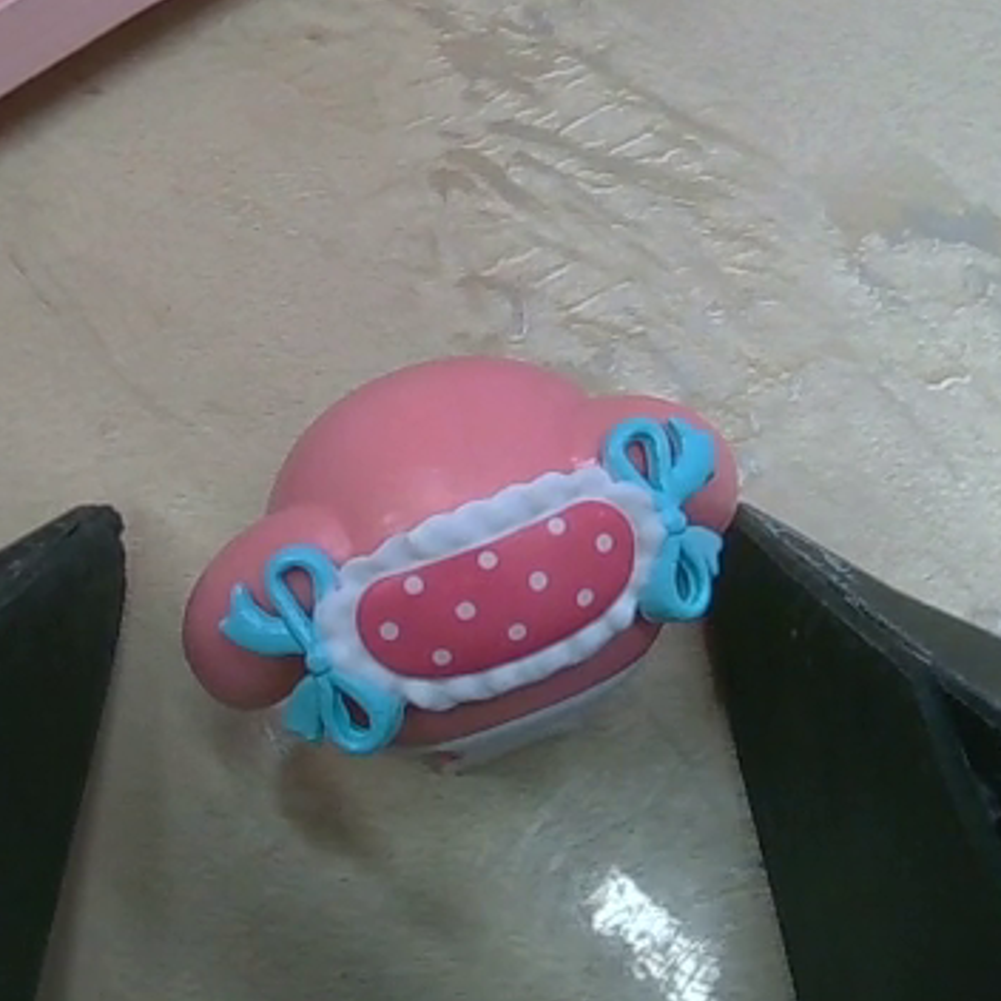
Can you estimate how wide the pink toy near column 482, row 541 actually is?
4.0 centimetres
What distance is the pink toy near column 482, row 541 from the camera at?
9.8 centimetres
